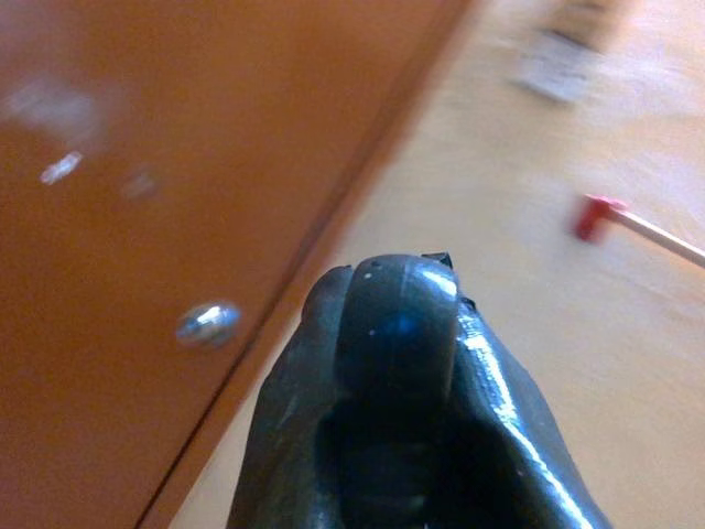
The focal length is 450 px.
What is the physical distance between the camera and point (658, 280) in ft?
1.78

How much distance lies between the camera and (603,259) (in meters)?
0.55

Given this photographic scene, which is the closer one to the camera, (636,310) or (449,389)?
(449,389)

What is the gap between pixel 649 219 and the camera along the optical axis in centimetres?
55.8

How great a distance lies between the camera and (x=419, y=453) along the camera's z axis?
6.1 centimetres

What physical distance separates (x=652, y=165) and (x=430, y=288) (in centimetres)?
64.8

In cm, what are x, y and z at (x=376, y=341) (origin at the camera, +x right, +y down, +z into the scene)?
(0.3, 1.1, 6.0)

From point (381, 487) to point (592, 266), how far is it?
1.890 ft

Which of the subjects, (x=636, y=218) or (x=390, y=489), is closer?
(x=390, y=489)

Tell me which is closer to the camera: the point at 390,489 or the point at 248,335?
the point at 390,489

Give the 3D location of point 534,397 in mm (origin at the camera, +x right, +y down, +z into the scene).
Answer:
(27, 21, 66)

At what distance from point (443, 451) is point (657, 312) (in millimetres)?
593

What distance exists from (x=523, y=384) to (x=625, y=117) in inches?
25.82

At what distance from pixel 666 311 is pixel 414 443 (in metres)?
0.60

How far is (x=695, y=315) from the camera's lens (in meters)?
0.53

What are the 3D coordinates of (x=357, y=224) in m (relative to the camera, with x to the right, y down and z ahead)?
(0.008, -0.046, 0.631)

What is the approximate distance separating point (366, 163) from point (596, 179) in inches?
11.84

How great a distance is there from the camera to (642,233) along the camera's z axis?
1.826 feet

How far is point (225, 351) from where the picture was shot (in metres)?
0.59

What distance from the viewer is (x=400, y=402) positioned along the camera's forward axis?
0.06m

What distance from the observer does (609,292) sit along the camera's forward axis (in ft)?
1.79
